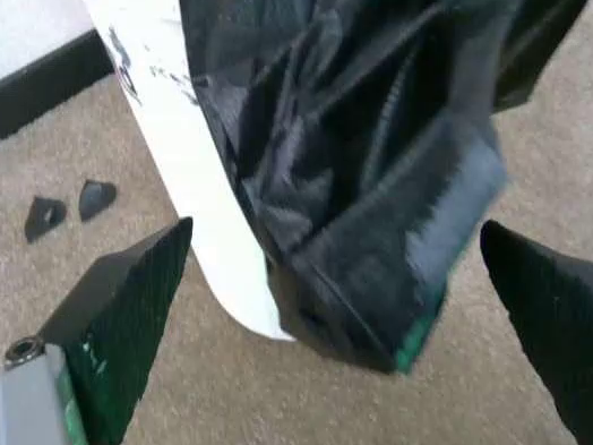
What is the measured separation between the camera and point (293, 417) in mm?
317

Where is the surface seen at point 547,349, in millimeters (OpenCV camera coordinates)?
(65, 24, 92)

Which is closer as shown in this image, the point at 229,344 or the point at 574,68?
the point at 229,344

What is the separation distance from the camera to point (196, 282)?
15.20 inches

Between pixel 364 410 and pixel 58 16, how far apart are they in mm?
520

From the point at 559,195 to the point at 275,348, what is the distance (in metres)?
0.354

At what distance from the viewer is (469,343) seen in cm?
33.9

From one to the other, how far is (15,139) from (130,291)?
0.528 meters

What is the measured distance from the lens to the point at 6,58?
46.4cm

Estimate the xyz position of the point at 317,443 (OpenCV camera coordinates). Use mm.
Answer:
(18, 140, 306)

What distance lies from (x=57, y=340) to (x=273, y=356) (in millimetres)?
282

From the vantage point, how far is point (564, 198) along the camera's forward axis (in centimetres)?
41.6

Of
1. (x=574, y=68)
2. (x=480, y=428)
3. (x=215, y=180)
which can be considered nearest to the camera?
(x=215, y=180)

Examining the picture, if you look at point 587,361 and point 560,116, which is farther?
point 560,116

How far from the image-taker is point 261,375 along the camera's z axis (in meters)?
0.337

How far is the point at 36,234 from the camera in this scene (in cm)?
42.1

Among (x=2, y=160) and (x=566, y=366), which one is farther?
(x=2, y=160)

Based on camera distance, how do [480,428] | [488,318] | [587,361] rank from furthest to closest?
1. [488,318]
2. [480,428]
3. [587,361]

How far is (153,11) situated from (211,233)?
0.439 ft

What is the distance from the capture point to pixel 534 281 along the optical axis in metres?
0.096

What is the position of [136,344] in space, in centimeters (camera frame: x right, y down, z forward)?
(-4.1, 2.4, 9.4)

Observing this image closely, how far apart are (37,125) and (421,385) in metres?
0.539

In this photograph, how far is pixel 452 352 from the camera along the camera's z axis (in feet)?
1.103
